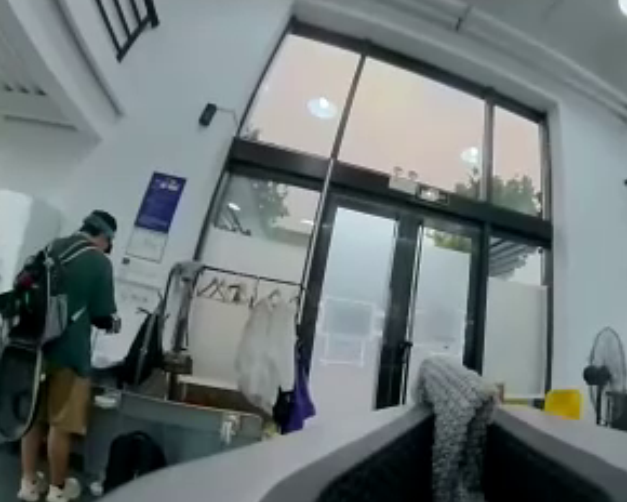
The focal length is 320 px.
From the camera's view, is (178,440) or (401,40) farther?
(401,40)

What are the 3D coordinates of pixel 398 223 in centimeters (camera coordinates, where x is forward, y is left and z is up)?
(302.5, -78.2, 25.7)

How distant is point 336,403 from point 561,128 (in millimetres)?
4003

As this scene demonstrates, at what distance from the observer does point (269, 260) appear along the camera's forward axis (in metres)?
2.927

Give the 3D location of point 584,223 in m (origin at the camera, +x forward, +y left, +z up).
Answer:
(2.771, -2.948, 0.312)

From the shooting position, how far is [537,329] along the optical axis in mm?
2798

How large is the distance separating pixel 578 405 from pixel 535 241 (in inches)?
72.32

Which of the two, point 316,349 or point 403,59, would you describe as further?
point 403,59

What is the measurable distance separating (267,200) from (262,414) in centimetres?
173.7

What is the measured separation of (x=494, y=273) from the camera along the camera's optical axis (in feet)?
9.669

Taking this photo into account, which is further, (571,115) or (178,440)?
(571,115)

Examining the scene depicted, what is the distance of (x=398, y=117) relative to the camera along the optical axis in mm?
3310

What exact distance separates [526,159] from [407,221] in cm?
186.3

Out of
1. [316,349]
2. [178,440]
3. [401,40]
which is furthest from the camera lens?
[401,40]

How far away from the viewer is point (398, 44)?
133.70 inches

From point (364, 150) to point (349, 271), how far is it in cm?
121.2

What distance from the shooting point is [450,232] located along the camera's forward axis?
3.019 meters

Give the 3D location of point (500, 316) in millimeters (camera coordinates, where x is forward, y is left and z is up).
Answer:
(2829, -1788, -684)

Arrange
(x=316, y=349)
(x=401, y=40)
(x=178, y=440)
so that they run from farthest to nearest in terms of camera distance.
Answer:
(x=401, y=40)
(x=316, y=349)
(x=178, y=440)

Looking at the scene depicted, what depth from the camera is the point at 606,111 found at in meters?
3.215

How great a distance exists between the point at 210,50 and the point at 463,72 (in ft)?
9.292

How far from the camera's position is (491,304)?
9.398 feet

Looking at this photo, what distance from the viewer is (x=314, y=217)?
3.019m
